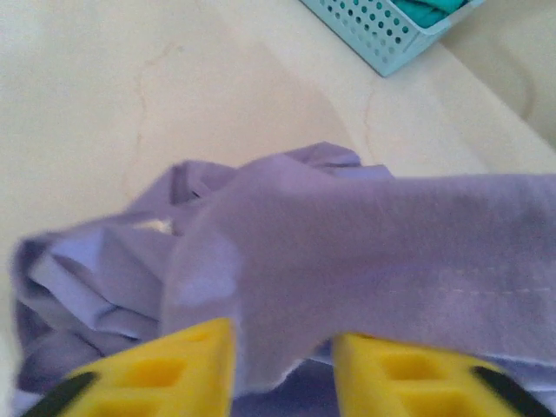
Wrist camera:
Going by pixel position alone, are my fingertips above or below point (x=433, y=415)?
above

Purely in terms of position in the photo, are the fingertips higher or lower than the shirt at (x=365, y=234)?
lower

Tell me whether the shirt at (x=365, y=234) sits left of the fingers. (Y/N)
N

